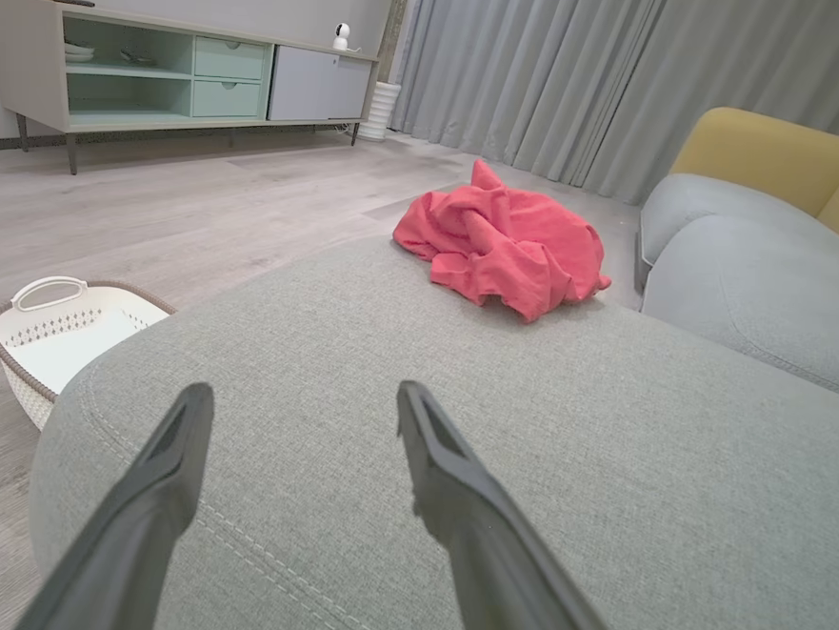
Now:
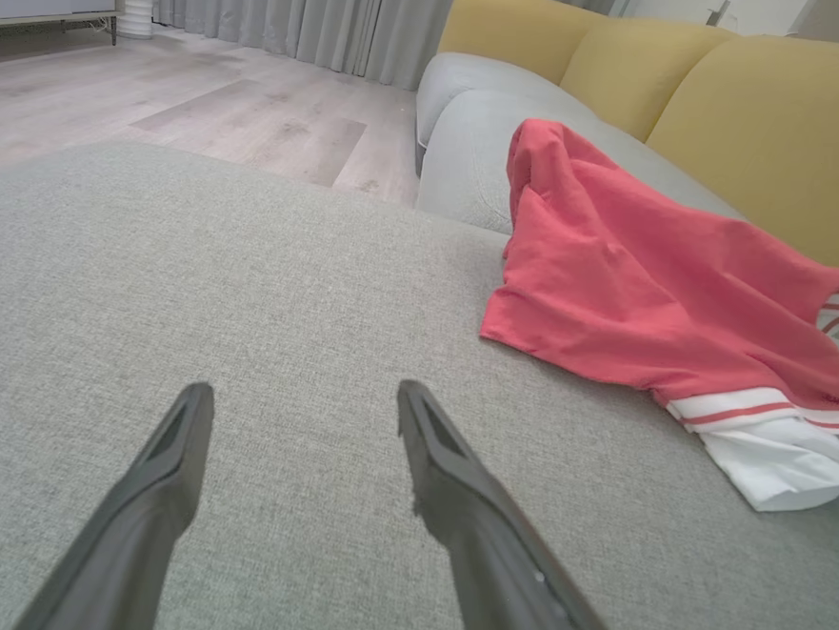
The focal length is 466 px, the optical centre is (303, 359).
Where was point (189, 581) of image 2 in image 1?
[551, 540]
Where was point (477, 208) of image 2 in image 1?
[728, 335]
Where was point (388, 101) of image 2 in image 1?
[606, 213]
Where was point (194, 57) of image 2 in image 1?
[418, 160]
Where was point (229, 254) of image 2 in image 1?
[534, 336]
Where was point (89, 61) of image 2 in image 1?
[332, 157]
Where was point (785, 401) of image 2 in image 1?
out of view
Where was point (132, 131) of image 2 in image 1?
[364, 218]
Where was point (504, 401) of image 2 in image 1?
[785, 495]
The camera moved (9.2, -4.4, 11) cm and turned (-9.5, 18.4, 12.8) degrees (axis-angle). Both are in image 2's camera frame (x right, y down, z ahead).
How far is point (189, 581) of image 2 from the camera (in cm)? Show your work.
Match in image 1: (551, 540)
Lens distortion: small
Without the rotation = (551, 540) rotated by (9.5, -18.4, -12.8) degrees = (397, 406)
Shift in x = 397 - 189 = 208 px
Pixels from centre = 397 - 303 = 94 px
Depth = (focal length × move right - pixels from centre × move ahead) / shift = (466 × 9.2 - 94 × 11) / 208 = (4287.2 - 1034) / 208 = 3253.2 / 208 = 15.6 cm
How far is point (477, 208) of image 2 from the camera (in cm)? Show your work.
Match in image 1: (728, 335)
Lens distortion: too large to triangulate
Depth by eye ≈ 63.1 cm
